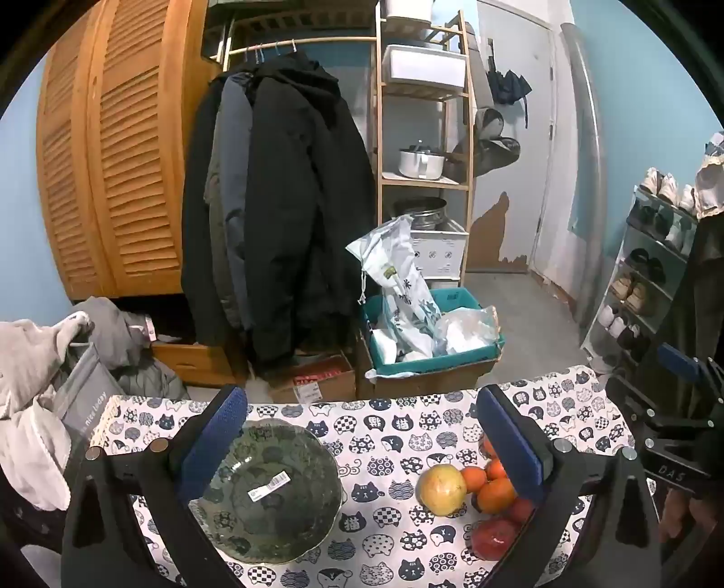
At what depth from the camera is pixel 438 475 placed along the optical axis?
0.32 metres

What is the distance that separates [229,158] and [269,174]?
0.344 feet

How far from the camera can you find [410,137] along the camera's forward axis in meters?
0.92

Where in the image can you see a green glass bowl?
(272, 493)

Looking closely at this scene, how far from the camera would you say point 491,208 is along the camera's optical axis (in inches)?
61.73

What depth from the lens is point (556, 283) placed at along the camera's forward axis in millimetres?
1594

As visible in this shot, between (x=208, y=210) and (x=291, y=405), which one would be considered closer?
(x=291, y=405)

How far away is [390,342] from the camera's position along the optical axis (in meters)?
0.71

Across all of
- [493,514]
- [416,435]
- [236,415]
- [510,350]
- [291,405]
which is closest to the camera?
[236,415]

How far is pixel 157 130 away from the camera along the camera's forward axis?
0.44 m

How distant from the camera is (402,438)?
430 millimetres

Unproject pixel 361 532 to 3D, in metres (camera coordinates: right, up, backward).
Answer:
(0.002, -0.309, -0.285)

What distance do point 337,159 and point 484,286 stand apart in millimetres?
1371

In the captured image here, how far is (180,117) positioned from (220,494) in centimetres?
78.3

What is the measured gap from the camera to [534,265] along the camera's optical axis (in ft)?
5.81

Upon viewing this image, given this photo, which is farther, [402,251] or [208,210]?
[402,251]

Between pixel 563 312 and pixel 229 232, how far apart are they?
5.882ft

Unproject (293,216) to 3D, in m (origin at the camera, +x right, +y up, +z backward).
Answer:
(-0.138, 0.186, -0.551)
